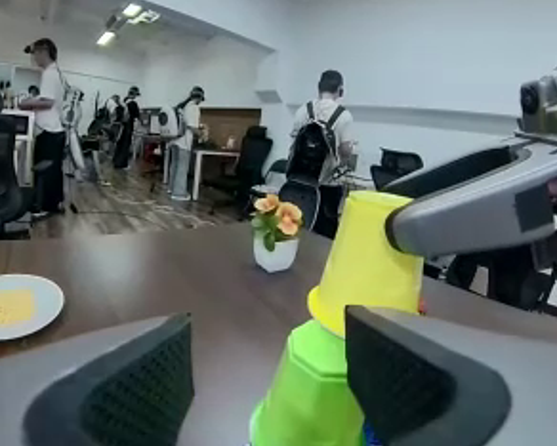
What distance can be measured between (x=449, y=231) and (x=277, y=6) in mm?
3738

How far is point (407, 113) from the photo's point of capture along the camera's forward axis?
2.373 meters

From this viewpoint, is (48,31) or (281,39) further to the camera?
(48,31)

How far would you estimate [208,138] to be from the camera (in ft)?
14.688

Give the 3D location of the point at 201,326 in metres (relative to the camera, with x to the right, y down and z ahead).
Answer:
(-0.103, 0.144, 0.386)

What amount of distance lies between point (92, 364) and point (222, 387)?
0.275m

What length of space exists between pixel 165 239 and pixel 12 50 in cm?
576.8

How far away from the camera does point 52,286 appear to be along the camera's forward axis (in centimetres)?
35.9

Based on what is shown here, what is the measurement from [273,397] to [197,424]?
0.455ft

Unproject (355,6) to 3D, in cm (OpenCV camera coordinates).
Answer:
(83.5, -219.2, 239.8)

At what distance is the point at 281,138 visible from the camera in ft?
11.158

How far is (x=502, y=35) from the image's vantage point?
1635 millimetres

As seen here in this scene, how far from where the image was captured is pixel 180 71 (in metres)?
4.570

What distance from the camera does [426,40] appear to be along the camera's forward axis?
2.050 meters

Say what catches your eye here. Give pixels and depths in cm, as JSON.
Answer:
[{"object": "yellow cup", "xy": [365, 269], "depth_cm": 14.8}]

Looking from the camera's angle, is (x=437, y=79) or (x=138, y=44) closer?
(x=437, y=79)

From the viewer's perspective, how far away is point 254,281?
0.536m

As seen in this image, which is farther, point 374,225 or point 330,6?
point 330,6
